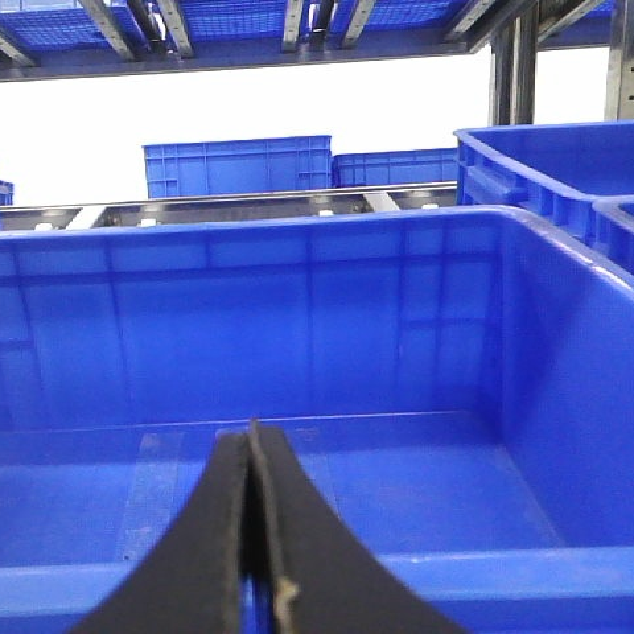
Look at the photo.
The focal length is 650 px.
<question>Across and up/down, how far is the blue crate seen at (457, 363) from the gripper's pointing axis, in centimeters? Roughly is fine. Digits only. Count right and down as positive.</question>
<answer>+16, +14</answer>
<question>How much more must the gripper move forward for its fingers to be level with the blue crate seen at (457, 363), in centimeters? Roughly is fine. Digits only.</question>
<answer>34</answer>
